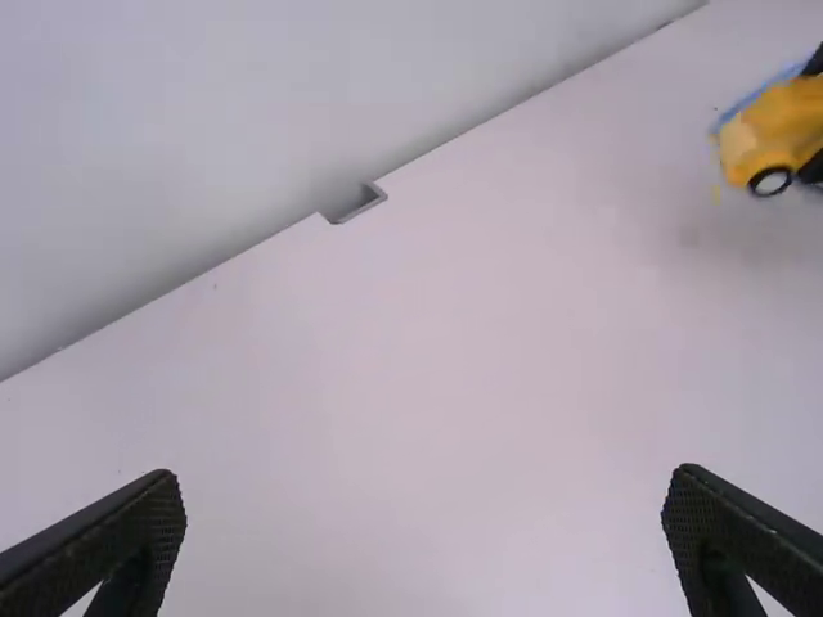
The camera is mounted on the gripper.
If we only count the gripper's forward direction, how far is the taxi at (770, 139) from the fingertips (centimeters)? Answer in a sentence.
The approach depth from the fingertips to the taxi at (770, 139) is about 27.6 centimetres.

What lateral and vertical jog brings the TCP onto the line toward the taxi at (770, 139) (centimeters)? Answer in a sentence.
The in-plane displacement between the gripper axis and the taxi at (770, 139) amounts to 23.0 centimetres right and 3.1 centimetres up.

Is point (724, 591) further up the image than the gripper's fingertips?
No.

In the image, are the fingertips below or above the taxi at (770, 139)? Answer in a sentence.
The fingertips appear below the taxi at (770, 139) in the image.

